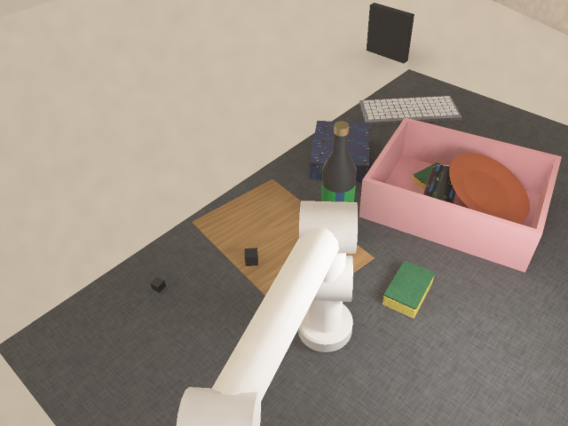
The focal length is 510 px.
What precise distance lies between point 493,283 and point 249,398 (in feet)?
2.276

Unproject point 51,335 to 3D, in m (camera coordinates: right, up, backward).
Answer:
(-0.477, -0.251, -1.048)

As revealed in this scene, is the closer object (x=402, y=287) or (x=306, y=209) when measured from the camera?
(x=306, y=209)

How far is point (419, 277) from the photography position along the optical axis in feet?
3.527

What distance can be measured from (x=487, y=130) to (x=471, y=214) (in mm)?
545

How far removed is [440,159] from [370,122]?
0.272 metres

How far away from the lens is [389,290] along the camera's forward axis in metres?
1.052

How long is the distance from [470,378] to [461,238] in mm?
332

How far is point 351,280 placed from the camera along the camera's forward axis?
0.875 meters

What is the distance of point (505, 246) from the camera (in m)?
1.102

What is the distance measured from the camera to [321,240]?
2.553 feet

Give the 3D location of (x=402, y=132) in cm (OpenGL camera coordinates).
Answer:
(31.9, 21.6, -135.1)

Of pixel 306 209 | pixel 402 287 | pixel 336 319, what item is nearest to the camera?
pixel 306 209

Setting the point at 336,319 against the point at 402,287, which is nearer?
the point at 336,319

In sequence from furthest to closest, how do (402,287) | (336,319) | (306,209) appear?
(402,287)
(336,319)
(306,209)

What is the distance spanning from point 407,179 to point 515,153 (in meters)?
0.274

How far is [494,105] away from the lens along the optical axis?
5.336 feet

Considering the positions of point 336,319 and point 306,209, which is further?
point 336,319

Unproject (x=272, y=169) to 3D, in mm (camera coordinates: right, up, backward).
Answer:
(-33, 121, -1421)

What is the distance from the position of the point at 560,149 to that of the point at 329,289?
0.965 metres

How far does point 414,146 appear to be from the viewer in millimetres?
1405

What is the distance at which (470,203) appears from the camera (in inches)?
46.01

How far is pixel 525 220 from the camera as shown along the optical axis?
123.4 cm
